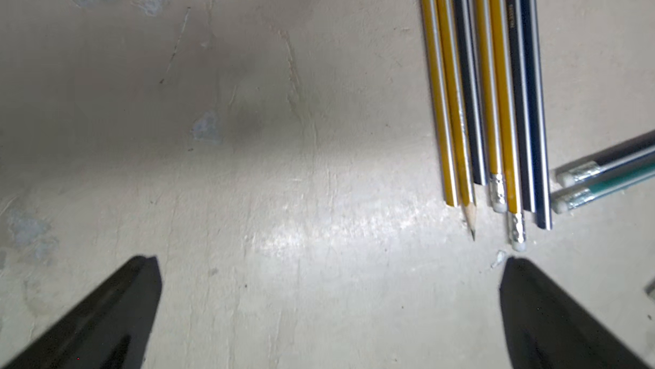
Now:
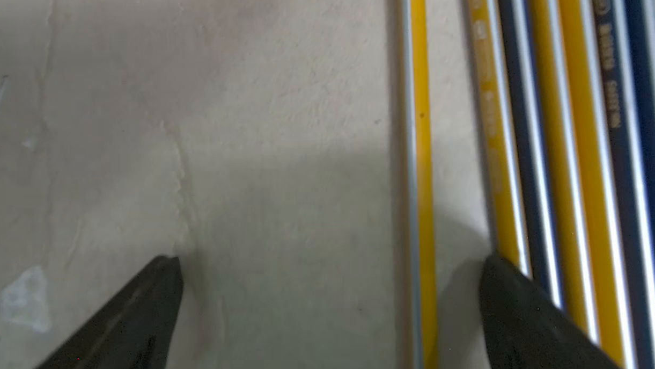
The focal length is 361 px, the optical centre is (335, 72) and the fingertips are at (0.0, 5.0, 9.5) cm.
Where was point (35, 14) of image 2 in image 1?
out of view
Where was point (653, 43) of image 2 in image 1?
out of view
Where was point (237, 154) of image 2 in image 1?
[320, 47]
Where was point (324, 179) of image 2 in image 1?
[367, 59]
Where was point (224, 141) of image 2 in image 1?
[313, 41]
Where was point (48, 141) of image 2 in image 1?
[215, 43]
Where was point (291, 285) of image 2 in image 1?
[350, 114]
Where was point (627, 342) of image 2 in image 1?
[513, 143]
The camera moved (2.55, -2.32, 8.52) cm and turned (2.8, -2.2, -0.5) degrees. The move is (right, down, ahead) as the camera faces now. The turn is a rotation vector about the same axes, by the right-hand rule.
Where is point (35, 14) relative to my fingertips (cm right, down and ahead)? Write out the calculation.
Match in image 1: out of view, so can't triangulate
Depth ≈ 10.2 cm
Right of the camera = (x - centre x) * depth / focal length = (35 - 335) * 10.2 / 361 = -8.5 cm
Down from the camera = (y - centre y) * depth / focal length = (14 - 72) * 10.2 / 361 = -1.6 cm
From the fingertips = (right, down, depth) - fingertips = (-8.5, -1.6, 10.2) - (0.0, 5.0, 9.5) = (-8.5, -6.6, 0.7) cm
Is that point where the fingertips would close? no
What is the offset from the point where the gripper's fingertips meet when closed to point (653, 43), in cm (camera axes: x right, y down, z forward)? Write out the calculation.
Match in image 1: out of view, so can't triangulate
Depth ≈ 9.0 cm
Right of the camera = (x - centre x) * depth / focal length = (653 - 335) * 9.0 / 361 = 7.9 cm
Down from the camera = (y - centre y) * depth / focal length = (43 - 72) * 9.0 / 361 = -0.7 cm
From the fingertips = (right, down, depth) - fingertips = (7.9, -0.7, 9.0) - (0.0, 5.0, 9.5) = (7.9, -5.7, -0.5) cm
Is that point where the fingertips would close? no
